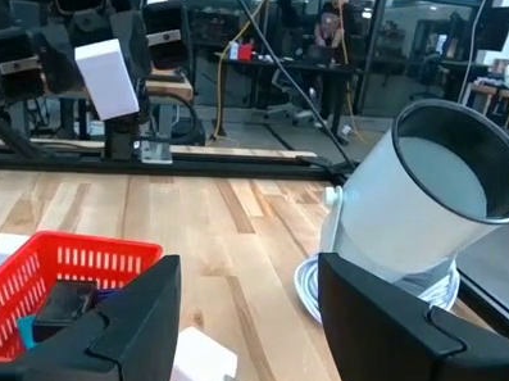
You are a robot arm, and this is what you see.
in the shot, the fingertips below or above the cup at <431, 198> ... below
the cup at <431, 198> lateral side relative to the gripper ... right
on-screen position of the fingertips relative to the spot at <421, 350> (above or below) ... above
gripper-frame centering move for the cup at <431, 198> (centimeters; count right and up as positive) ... [13.0, -3.7]
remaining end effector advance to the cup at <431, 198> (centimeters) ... 16.5
